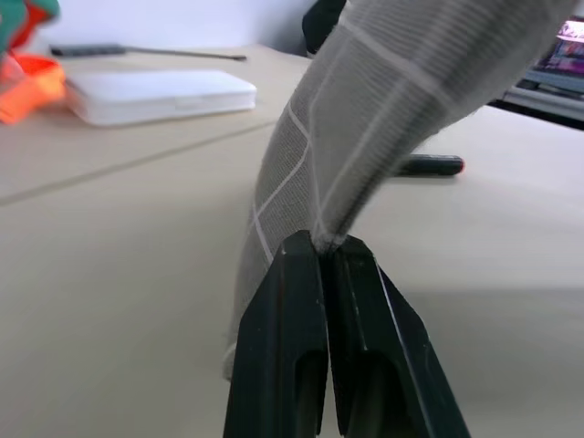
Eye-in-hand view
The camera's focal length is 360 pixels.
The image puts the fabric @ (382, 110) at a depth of 72 mm.
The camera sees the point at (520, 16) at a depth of 68 mm.
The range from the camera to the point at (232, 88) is 383 mm.
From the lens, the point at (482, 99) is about 70 mm away.
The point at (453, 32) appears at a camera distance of 67 mm.
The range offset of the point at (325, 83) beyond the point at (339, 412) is 42 mm.
